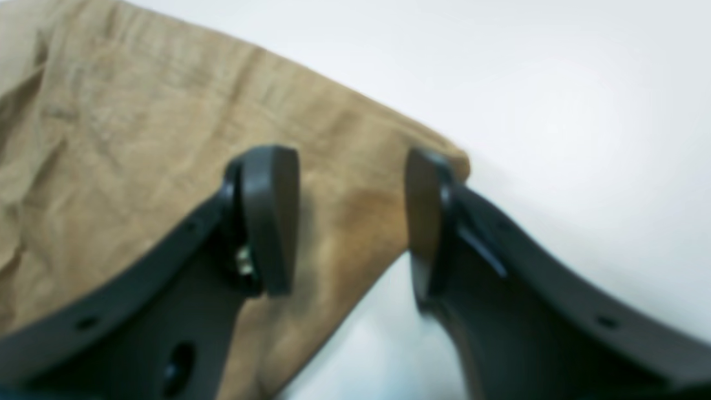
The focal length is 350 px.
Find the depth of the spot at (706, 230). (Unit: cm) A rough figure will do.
The spot at (706, 230) has a depth from the camera of 9 centimetres.
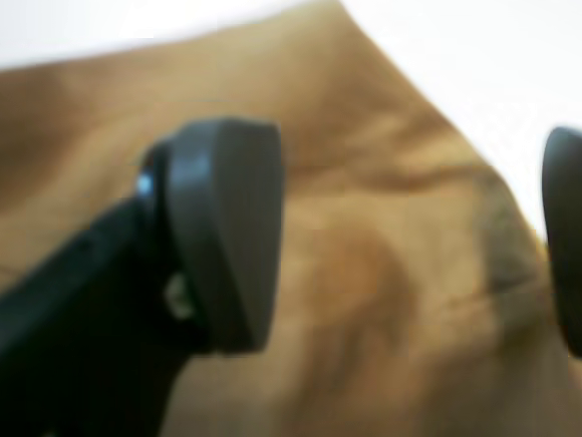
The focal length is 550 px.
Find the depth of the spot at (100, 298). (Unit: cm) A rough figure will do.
The spot at (100, 298) has a depth from the camera of 8 centimetres.
